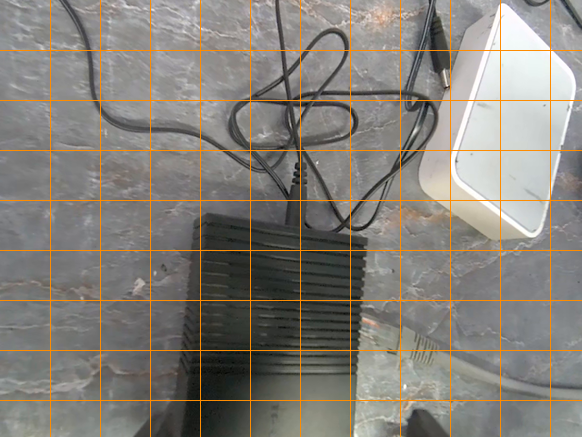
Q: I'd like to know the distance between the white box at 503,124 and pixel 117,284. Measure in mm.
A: About 196 millimeters.
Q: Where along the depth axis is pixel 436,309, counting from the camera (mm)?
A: Pixel 436,309 sits about 188 millimeters away.
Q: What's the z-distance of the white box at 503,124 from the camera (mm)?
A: Roughly 188 millimeters.
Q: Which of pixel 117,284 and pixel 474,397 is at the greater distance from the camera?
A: The more distant is pixel 474,397.
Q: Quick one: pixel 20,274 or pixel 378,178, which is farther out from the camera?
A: It's pixel 378,178.
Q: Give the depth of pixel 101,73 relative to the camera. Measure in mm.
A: It's 138 millimeters away.
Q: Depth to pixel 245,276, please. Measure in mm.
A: Its depth is about 122 millimeters.
